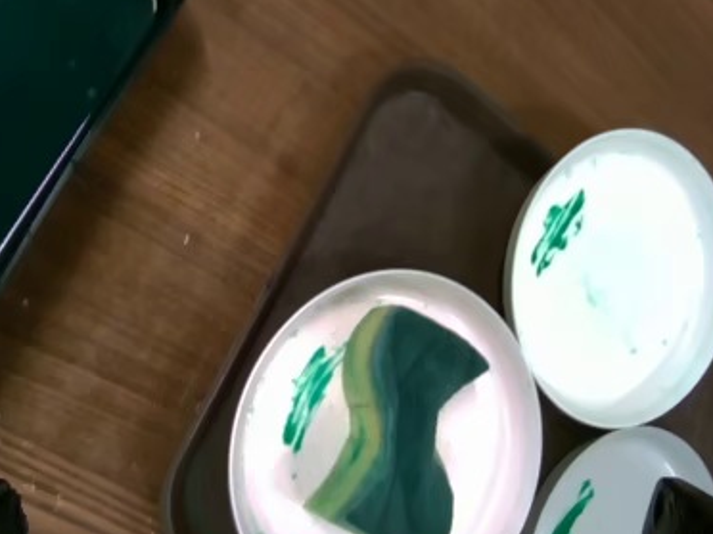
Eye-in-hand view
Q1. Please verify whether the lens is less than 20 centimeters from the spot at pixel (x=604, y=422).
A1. Nope.

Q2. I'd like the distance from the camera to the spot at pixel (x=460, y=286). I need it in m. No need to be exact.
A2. 0.33 meters.

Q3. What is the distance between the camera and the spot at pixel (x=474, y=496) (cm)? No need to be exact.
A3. Close to 35 centimeters.

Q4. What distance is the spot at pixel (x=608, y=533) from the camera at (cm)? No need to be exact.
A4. I'd estimate 40 centimeters.

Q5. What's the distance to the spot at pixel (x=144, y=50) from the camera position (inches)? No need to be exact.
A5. It's 11 inches away.

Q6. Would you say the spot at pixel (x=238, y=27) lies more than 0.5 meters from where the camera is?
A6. Nope.

